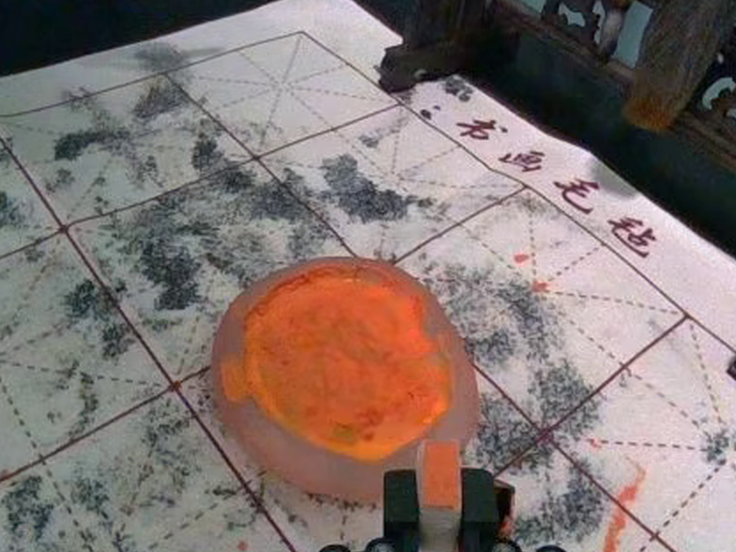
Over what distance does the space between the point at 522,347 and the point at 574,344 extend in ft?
0.074

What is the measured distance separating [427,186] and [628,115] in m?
0.103

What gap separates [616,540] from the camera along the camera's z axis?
0.232 metres

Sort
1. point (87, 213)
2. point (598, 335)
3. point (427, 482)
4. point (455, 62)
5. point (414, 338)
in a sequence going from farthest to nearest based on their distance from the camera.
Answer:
point (455, 62) → point (87, 213) → point (598, 335) → point (414, 338) → point (427, 482)

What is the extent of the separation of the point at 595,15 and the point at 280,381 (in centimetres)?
23.4

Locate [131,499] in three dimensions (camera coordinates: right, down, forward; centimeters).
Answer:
(-7.8, 7.4, 23.5)

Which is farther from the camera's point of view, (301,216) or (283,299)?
(301,216)

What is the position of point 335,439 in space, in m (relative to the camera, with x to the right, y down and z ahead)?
(-0.011, 0.055, 0.234)

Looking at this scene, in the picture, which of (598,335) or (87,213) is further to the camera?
(87,213)

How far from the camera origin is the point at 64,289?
29.4 cm

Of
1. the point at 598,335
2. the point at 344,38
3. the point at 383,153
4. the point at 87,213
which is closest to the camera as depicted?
the point at 598,335

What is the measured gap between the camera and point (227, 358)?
0.255 m

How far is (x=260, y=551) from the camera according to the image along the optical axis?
226mm

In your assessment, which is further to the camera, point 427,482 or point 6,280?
point 6,280

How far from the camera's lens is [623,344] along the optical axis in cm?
28.8

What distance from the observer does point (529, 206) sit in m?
0.342

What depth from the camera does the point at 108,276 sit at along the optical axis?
29.9 centimetres

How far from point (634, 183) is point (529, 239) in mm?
82

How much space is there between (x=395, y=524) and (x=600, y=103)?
13.36 inches

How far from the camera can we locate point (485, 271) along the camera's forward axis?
0.311m

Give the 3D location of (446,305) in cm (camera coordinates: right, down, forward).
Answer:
(3.4, 1.2, 29.8)

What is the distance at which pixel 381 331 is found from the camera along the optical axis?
26.8 centimetres

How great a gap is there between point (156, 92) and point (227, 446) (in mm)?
229
